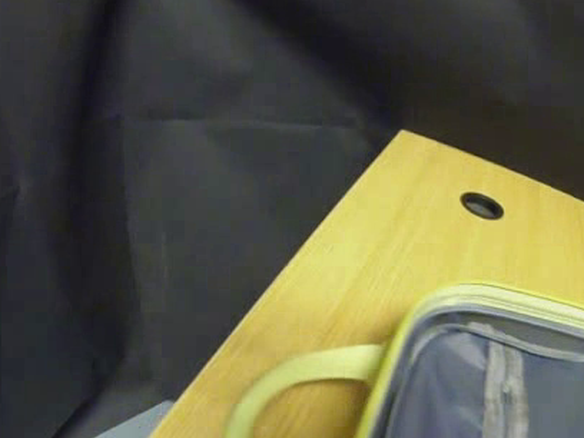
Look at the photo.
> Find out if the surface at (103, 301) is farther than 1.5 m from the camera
no
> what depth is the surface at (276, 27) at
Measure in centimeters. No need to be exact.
54 cm
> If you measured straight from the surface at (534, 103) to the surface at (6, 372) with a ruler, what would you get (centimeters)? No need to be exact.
92 cm
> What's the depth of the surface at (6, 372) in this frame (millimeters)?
629 mm
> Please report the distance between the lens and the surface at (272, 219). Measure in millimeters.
684 mm
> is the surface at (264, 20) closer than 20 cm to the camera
no
